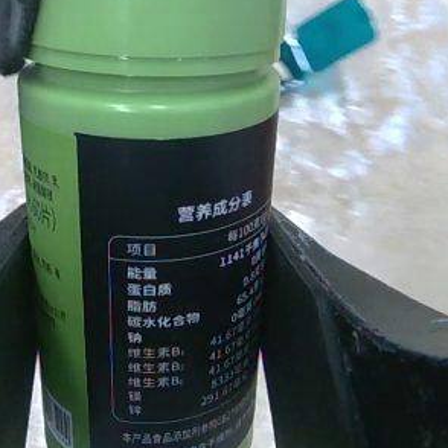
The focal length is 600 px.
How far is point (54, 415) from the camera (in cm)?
12.5
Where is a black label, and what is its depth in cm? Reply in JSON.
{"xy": [172, 211], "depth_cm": 9.8}
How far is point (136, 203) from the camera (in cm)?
9.7
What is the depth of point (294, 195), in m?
0.329
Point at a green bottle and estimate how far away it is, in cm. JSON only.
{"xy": [150, 89], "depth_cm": 9.3}
